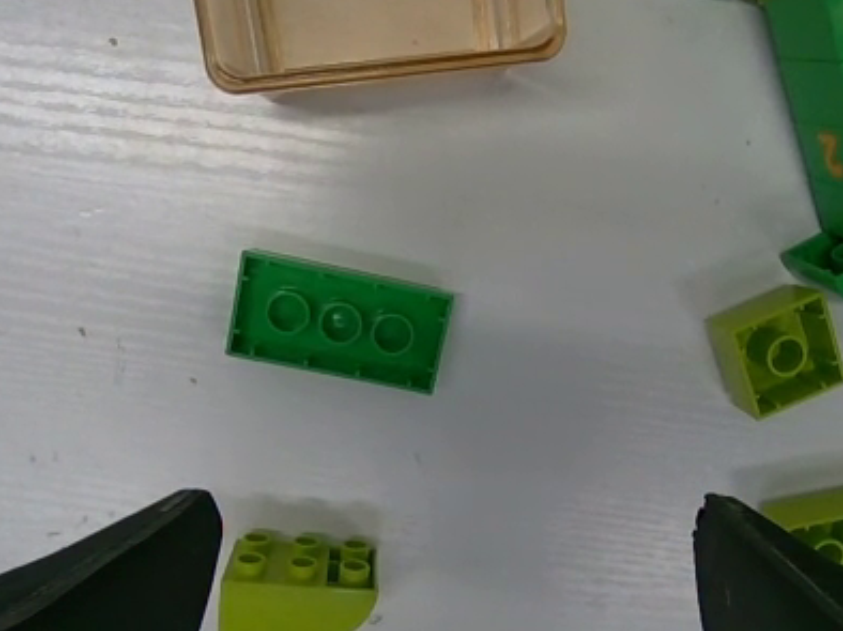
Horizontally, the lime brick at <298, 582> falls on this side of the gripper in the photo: left
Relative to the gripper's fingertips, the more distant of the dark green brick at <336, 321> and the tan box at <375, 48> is the tan box.
